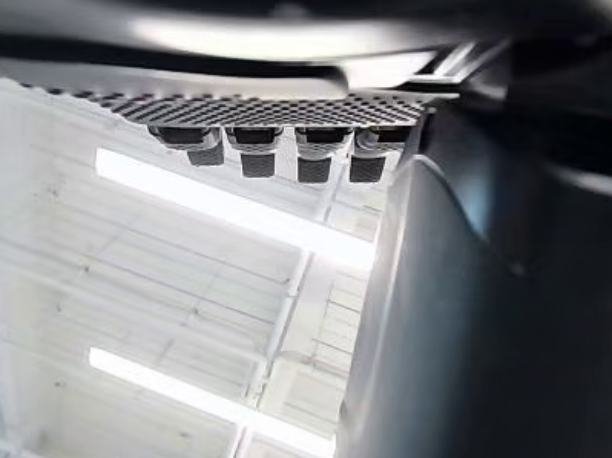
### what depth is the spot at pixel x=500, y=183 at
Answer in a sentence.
I'd say 4.6 cm.

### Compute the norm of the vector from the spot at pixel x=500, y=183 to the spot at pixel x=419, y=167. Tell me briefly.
Roughly 1.4 cm.

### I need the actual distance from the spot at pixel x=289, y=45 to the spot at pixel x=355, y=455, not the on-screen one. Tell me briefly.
About 5.4 cm apart.

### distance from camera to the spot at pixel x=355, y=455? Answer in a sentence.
Its depth is about 6.5 cm.

